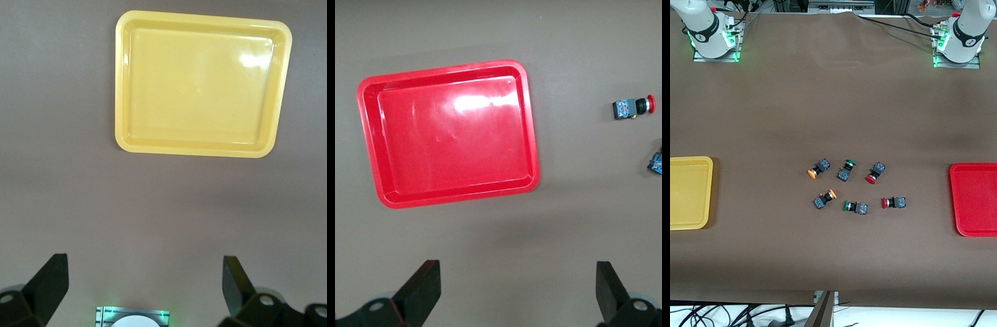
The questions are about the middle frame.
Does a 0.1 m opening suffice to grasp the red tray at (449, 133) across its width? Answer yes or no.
no

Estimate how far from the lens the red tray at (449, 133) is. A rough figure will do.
0.54 m

